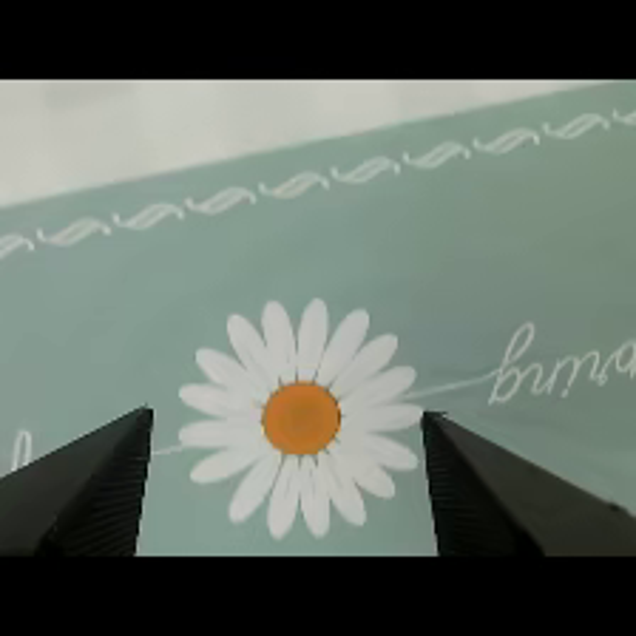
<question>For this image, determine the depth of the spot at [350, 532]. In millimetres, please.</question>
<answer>Maybe 335 millimetres.</answer>
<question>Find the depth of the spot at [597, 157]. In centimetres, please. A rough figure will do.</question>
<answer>I'd estimate 33 centimetres.</answer>
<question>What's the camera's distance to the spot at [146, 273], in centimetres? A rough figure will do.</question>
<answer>Estimated at 31 centimetres.</answer>
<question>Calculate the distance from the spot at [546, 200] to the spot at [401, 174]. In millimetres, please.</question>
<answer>I'd say 72 millimetres.</answer>
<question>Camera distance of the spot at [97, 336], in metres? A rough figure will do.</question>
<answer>0.32 metres.</answer>
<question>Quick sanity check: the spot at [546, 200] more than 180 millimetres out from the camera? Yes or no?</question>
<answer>Yes</answer>
